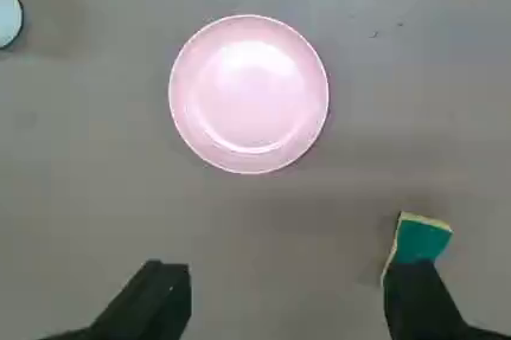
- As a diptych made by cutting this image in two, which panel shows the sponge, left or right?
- right
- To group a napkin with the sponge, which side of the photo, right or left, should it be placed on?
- right
